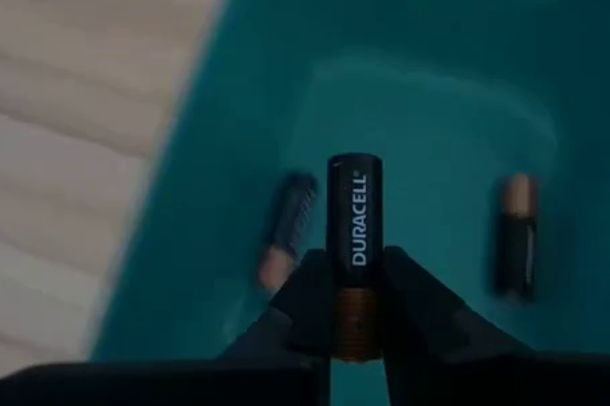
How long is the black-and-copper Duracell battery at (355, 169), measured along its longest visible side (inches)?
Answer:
approximately 1.8 in
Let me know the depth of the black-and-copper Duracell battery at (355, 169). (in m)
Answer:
approximately 0.101 m
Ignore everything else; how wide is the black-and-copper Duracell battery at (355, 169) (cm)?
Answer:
approximately 1.1 cm
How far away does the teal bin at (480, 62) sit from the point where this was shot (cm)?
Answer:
approximately 18.5 cm
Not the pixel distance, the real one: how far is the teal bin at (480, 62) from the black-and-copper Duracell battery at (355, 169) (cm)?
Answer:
approximately 11.6 cm
